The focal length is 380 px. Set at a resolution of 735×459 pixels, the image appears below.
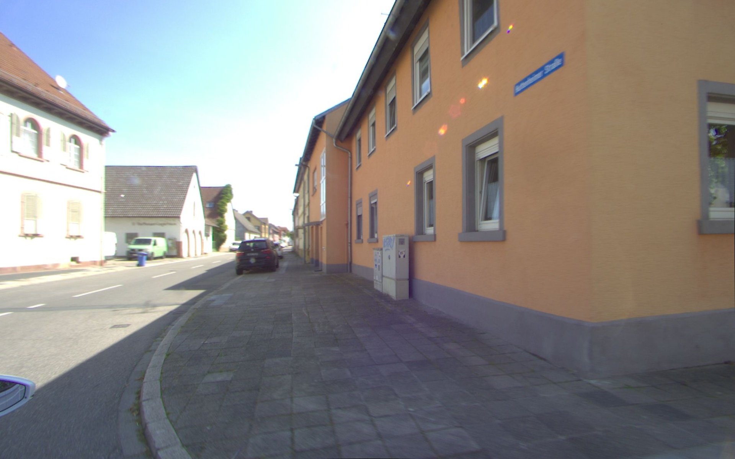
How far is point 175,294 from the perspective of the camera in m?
11.4

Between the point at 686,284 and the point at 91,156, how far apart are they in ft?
91.3

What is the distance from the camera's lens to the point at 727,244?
4.18 meters

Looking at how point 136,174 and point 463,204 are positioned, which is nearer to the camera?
point 463,204

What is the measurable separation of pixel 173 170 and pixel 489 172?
144 feet

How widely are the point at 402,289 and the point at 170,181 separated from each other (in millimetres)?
39974

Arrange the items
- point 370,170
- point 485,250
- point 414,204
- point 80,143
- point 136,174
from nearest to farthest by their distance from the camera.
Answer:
point 485,250
point 414,204
point 370,170
point 80,143
point 136,174

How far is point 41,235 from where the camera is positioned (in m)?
19.0

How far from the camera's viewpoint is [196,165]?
43.2 m

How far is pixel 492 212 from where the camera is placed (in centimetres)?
622

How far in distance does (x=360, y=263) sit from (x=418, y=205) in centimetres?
648

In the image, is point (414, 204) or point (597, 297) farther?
point (414, 204)

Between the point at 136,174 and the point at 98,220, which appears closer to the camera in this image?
the point at 98,220

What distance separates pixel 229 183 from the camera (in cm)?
6693

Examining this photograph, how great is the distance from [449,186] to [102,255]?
975 inches

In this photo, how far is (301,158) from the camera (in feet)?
80.5

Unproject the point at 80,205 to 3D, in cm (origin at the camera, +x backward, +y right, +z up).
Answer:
(-2140, -1639, 168)

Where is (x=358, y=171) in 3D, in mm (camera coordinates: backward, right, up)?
(-15086, -396, 2524)

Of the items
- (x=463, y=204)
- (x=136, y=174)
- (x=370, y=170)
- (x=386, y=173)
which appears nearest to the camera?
(x=463, y=204)

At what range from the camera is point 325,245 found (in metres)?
16.3

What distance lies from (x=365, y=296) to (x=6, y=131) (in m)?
19.3

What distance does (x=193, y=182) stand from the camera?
42.5m

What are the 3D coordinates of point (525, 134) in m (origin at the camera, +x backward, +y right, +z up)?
(-4.71, 1.97, 1.23)
